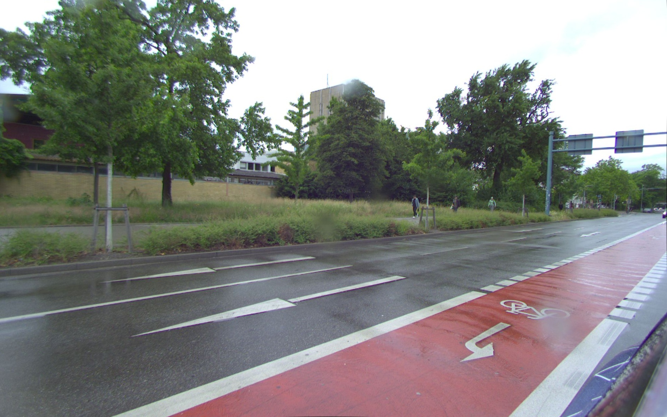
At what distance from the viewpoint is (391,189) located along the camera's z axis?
3915cm

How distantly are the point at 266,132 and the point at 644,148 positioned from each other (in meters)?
29.5

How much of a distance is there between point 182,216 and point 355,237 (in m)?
8.03

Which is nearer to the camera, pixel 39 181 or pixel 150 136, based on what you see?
pixel 150 136

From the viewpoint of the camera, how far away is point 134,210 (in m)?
15.2

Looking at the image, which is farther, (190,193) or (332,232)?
(190,193)

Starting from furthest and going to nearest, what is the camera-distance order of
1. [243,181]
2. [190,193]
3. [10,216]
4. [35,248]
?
[243,181]
[190,193]
[10,216]
[35,248]

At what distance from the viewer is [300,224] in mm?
11714

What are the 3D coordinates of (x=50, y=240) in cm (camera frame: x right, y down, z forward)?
(-609, 76, 754)

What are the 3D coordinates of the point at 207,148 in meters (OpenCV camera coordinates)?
(-6.51, -2.85, 18.39)

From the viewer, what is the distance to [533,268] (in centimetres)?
824

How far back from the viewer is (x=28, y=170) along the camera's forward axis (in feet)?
70.7

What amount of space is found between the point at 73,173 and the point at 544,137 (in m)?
46.9

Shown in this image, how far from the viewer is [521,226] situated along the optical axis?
23.7m

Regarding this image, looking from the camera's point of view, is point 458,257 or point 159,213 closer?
point 458,257

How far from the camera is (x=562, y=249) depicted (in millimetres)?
11944

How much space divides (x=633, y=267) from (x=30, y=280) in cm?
1304

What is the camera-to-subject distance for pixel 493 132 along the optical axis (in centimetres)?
4244

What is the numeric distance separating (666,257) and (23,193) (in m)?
31.3

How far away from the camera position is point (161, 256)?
8.22 m

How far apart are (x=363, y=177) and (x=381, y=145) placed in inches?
126

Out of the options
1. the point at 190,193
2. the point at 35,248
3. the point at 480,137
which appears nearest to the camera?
the point at 35,248

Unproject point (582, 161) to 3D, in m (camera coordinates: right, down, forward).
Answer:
(39.34, -6.39, 53.45)
